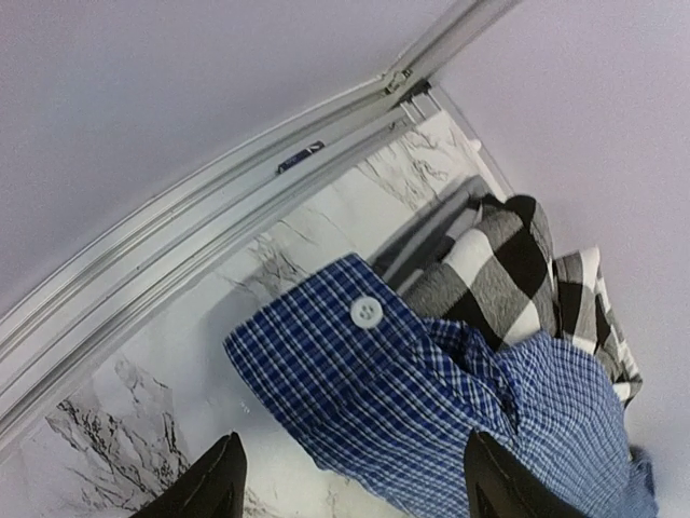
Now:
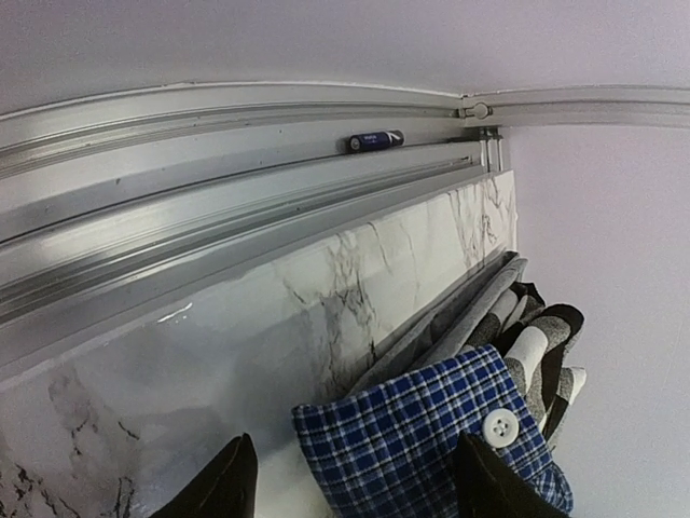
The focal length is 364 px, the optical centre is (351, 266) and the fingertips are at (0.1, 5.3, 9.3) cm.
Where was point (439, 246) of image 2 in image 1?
[364, 208]
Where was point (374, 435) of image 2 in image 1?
[265, 342]
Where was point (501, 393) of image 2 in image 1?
[362, 286]
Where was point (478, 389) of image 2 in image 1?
[339, 289]
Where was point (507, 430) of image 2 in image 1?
[373, 313]
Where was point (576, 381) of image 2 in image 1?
[586, 261]
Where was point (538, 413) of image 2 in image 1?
[516, 303]
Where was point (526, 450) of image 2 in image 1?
[394, 325]
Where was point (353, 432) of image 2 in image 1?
[250, 343]
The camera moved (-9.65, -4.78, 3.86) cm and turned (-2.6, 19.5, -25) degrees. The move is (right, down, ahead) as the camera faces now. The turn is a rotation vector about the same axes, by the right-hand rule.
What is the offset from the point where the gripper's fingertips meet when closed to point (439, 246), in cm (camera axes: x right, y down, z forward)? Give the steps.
In image 1: (364, 208)
Lens distortion: small
Without the rotation = (364, 208) rotated by (2.6, -19.5, 25) degrees = (269, 173)
Parallax in x = 269 - 439 = -170 px
Pixels from centre = 269 - 351 = -82 px
Depth = (focal length * move right - pixels from centre * move ahead) / parallax = (364 * (-9.65) - (-82) * 3.86) / (-170) = (-3512.6 - (-316.52)) / (-170) = -3196.08 / (-170) = 18.8 cm
Right of the camera = (x - centre x) * depth / focal length = (439 - 351) * 18.8 / 364 = 4.5 cm
Down from the camera = (y - centre y) * depth / focal length = (246 - 266) * 18.8 / 364 = -1.0 cm
From the fingertips = (right, down, depth) - fingertips = (4.5, -1.0, 18.8) - (0.1, 5.3, 9.3) = (4.4, -6.3, 9.5) cm
Would closing now pinch that exact spot? no
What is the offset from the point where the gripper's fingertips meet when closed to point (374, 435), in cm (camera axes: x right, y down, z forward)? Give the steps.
In image 1: (265, 342)
Lens distortion: small
Without the rotation = (265, 342) rotated by (2.6, -19.5, 25) degrees = (95, 257)
Parallax in x = 95 - 374 = -279 px
Pixels from centre = 95 - 351 = -256 px
Depth = (focal length * move right - pixels from centre * move ahead) / parallax = (364 * (-9.65) - (-256) * 3.86) / (-279) = (-3512.6 - (-988.16)) / (-279) = -2524.44 / (-279) = 9.0 cm
Right of the camera ~ 0.6 cm
Down from the camera ~ 4.5 cm
From the fingertips = (right, down, depth) - fingertips = (0.6, 4.5, 9.0) - (0.1, 5.3, 9.3) = (0.5, -0.8, -0.3) cm
Would closing now pinch that exact spot? yes
